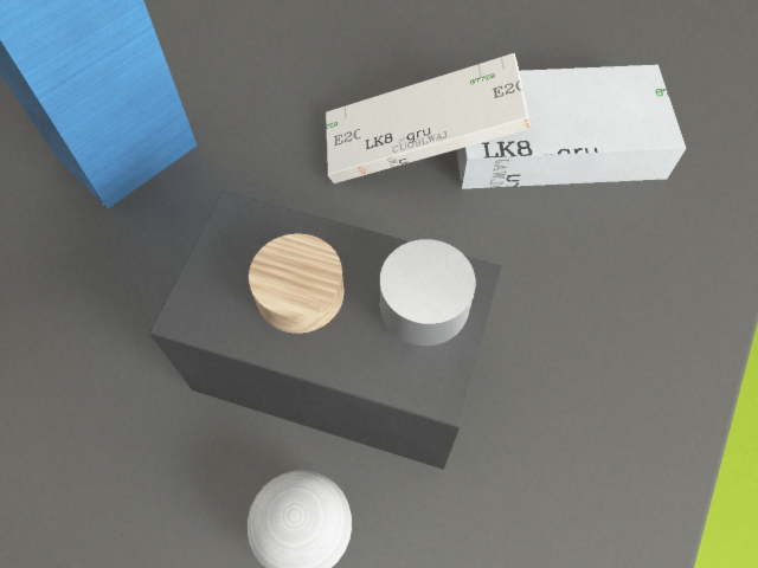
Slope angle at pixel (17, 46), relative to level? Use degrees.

90

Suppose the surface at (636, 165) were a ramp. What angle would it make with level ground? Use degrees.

90

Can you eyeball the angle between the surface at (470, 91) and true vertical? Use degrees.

69

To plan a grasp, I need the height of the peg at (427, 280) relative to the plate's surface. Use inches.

0.8

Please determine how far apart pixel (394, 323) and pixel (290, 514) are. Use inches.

3.1

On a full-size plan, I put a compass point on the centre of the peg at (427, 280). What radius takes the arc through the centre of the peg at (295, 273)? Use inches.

1.9

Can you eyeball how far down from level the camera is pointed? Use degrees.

62

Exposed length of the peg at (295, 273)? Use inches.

0.6

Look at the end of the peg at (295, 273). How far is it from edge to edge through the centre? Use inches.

1.3

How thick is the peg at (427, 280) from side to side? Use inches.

1.3

